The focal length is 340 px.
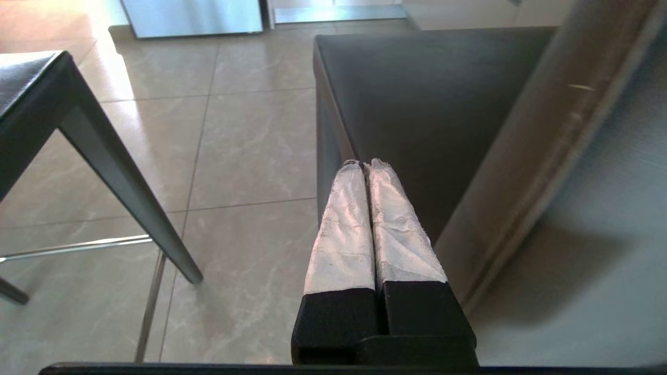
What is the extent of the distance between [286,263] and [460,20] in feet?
3.464

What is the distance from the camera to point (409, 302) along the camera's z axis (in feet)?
0.255

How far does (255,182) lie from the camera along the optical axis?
106.6 centimetres

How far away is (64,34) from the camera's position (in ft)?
5.573

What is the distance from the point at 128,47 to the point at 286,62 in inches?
31.39

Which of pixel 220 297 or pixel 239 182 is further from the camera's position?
pixel 239 182

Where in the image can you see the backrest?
(546, 130)

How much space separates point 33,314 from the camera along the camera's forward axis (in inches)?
29.62

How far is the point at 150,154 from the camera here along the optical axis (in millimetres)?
1139

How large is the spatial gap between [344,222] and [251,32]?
6.090 feet

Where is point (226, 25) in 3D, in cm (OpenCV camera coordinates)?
(-53.8, -82.4, 166.7)

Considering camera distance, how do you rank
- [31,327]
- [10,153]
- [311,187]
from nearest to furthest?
[10,153], [31,327], [311,187]

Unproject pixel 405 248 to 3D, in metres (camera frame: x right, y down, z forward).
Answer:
(0.019, 0.016, 0.092)

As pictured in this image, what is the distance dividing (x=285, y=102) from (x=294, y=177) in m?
0.434

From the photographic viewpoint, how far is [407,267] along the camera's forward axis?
3.40 inches

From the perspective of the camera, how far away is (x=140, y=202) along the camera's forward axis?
55.8cm

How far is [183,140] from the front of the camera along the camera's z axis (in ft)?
3.919

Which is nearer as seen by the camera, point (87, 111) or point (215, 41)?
point (87, 111)
